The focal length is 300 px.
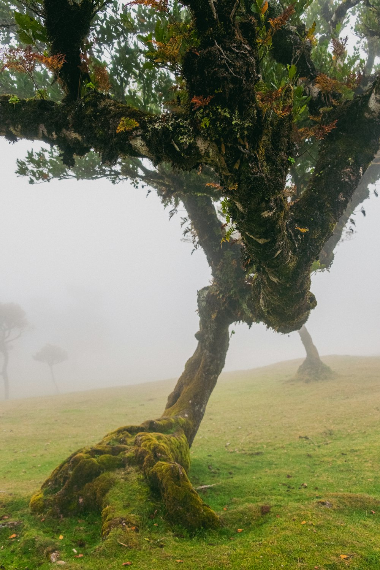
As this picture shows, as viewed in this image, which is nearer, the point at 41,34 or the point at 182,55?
the point at 182,55

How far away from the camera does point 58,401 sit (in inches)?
1300

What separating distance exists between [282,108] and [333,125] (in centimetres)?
238

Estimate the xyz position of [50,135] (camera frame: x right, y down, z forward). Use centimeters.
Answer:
(-264, -283, 562)

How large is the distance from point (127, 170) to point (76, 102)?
7.26 metres

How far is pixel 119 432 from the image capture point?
988 cm

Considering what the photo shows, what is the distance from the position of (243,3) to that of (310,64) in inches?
106

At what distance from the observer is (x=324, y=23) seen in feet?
51.5

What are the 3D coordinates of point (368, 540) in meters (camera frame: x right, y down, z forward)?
(3.13, 4.47, 5.20)

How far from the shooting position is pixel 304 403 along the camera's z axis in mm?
22109

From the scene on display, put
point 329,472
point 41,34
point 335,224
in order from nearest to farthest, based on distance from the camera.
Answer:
point 41,34, point 335,224, point 329,472

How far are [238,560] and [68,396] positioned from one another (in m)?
37.9

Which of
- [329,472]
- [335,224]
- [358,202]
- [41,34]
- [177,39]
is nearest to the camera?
[177,39]

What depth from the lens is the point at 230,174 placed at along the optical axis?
4.36m

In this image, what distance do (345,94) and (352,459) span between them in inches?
463

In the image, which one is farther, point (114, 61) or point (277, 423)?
point (277, 423)

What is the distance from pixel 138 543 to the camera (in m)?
5.35

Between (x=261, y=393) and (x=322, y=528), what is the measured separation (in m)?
24.1

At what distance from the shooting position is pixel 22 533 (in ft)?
19.0

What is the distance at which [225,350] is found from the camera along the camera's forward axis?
44.5 ft

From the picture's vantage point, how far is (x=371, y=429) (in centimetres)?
1405

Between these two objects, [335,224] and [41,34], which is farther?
[335,224]

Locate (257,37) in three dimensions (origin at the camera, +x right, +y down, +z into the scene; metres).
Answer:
(0.91, -3.35, 4.03)
